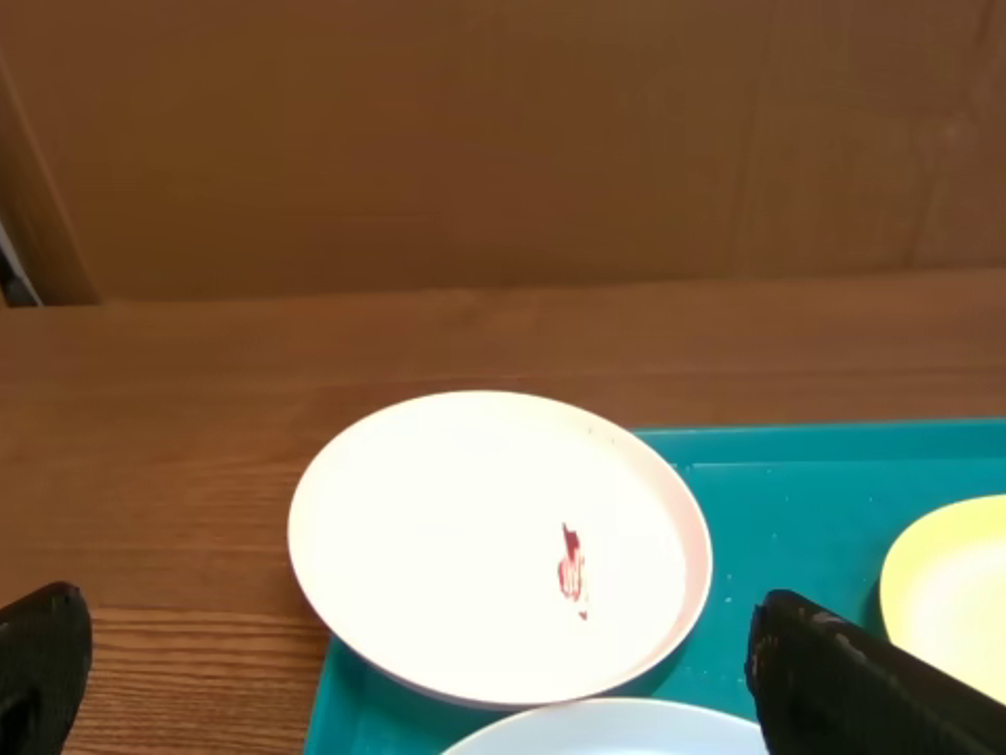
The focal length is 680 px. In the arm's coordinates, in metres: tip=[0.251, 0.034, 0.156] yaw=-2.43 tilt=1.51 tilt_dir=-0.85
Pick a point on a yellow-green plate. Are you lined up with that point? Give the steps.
Yellow-green plate: pixel (983, 590)
Going straight down, the gripper lands: below the picture
Offset right in the picture ≈ 0.221 m
Offset up in the picture ≈ 0.133 m
Picture right, in the arm's axes = (cos(yaw), sin(yaw)) = (cos(-2.43), sin(-2.43)) = (-0.757, -0.653)
Picture up, in the arm's axes = (-sin(yaw), cos(yaw)) = (0.653, -0.757)
Move = offset right × picture right + offset up × picture up = 0.221 × (-0.757, -0.653) + 0.133 × (0.653, -0.757) = (-0.080, -0.245) m
Goal = tip + move = (0.251, 0.034) + (-0.080, -0.245) = (0.171, -0.211) m
Distance to move = √((-0.080)² + (-0.245)²) = 0.258 m
Lined up (within 0.02 m)? 0.258 ≥ 0.02, so no
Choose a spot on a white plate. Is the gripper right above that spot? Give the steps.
White plate: pixel (451, 493)
Going straight down, the gripper lands: below the picture
Offset right in the picture ≈ 0.003 m
Offset up in the picture ≈ 0.203 m
Picture right, in the arm's axes = (cos(yaw), sin(yaw)) = (cos(-2.43), sin(-2.43)) = (-0.757, -0.653)
Picture up, in the arm's axes = (-sin(yaw), cos(yaw)) = (0.653, -0.757)
Move = offset right × picture right + offset up × picture up = 0.003 × (-0.757, -0.653) + 0.203 × (0.653, -0.757) = (0.130, -0.156) m
Goal = tip + move = (0.251, 0.034) + (0.130, -0.156) = (0.381, -0.122) m
Distance to move = √(0.130² + (-0.156)²) = 0.203 m
Lined up (within 0.02 m)? 0.203 ≥ 0.02, so no
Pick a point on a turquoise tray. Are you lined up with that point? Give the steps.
Turquoise tray: pixel (810, 491)
Going straight down, the gripper lands: below the picture
Offset right in the picture ≈ 0.186 m
Offset up in the picture ≈ 0.204 m
Picture right, in the arm's axes = (cos(yaw), sin(yaw)) = (cos(-2.43), sin(-2.43)) = (-0.757, -0.653)
Picture up, in the arm's axes = (-sin(yaw), cos(yaw)) = (0.653, -0.757)
Move = offset right × picture right + offset up × picture up = 0.186 × (-0.757, -0.653) + 0.204 × (0.653, -0.757) = (-0.008, -0.276) m
Goal = tip + move = (0.251, 0.034) + (-0.008, -0.276) = (0.243, -0.242) m
Distance to move = √((-0.008)² + (-0.276)²) = 0.276 m
Lined up (within 0.02 m)? 0.276 ≥ 0.02, so no
